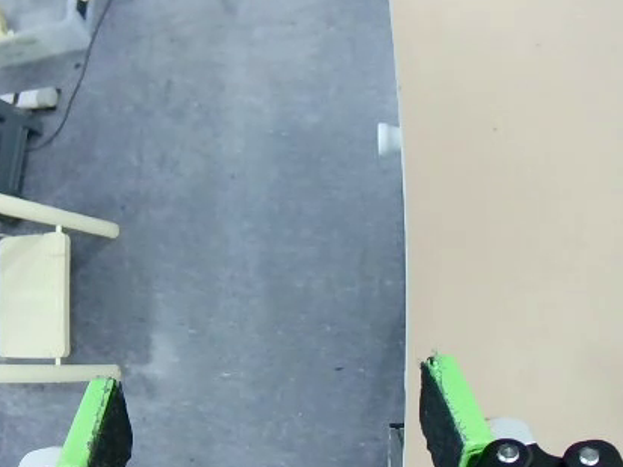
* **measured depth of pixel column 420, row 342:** 0.40 m
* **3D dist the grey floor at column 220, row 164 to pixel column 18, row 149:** 0.59 m
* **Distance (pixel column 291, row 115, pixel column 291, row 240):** 0.33 m
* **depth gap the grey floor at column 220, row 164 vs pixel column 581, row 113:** 0.95 m
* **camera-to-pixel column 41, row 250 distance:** 1.18 m
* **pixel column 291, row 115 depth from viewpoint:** 1.38 m
